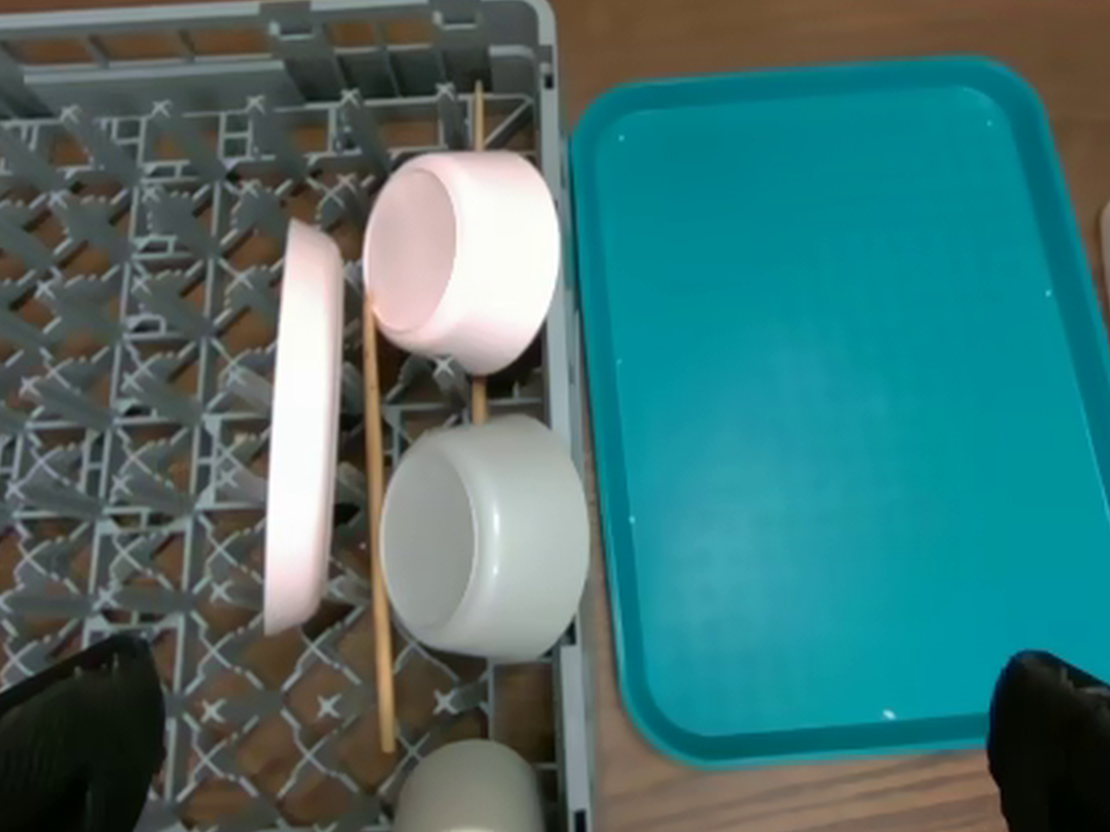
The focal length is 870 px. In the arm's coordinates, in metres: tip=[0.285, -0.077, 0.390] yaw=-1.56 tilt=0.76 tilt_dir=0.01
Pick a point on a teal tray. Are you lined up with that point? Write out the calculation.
Teal tray: pixel (879, 513)
Where the gripper would land if lowered vertically: (572, 659)
Gap right in the image ~ 0.173 m
Gap up in the image ~ 0.079 m
Image right, in the arm's axes = (cos(yaw), sin(yaw)) = (cos(-1.56), sin(-1.56)) = (0.011, -1.000)
Image up, in the arm's axes = (-sin(yaw), cos(yaw)) = (1.000, 0.011)
Move = gap right * image right + gap up * image up = 0.173 * (0.011, -1.000) + 0.079 * (1.000, 0.011) = (0.081, -0.172) m
New position = tip + move = (0.285, -0.077) + (0.081, -0.172) = (0.366, -0.249) m
Distance to move = sqrt(0.081**2 + (-0.172)**2) = 0.190 m
Lined up (within 0.02 m)? 0.190 >= 0.02, so no
